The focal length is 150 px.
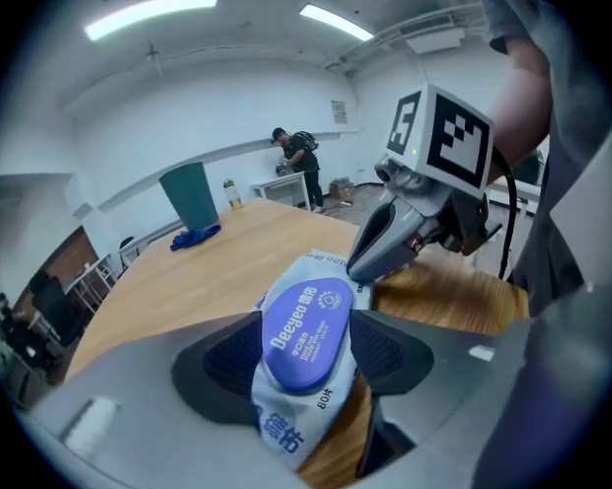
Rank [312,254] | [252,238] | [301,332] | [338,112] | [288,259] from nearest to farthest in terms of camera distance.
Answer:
[301,332] < [312,254] < [288,259] < [252,238] < [338,112]

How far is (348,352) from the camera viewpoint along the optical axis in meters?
0.10

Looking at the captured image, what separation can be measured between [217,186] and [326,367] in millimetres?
2708

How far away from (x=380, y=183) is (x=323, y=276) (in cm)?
404.2

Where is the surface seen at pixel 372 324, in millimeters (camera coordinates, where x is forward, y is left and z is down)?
(69, -34, 42)

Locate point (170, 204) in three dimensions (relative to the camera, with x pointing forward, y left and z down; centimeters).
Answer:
(181.4, 213.8, -60.9)

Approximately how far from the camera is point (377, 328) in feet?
0.21

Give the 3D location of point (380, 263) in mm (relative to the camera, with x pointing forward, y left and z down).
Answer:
(133, -71, 19)

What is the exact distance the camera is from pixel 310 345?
0.10 metres

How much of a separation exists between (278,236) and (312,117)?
10.702 ft

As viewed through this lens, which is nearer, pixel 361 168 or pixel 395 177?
pixel 395 177

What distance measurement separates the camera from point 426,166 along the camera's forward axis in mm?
70

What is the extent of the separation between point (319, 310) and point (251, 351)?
0.07 m

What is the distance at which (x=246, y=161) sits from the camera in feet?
7.25

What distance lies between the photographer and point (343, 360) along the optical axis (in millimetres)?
93

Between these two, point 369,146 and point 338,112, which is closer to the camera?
point 338,112

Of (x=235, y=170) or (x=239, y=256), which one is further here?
(x=235, y=170)

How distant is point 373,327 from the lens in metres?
0.07

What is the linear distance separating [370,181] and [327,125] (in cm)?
180.2

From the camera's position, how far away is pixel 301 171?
2.46 metres

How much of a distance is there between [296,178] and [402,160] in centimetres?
257.3

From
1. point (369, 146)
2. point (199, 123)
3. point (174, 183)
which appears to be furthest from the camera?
point (369, 146)

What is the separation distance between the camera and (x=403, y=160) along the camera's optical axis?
0.293 ft
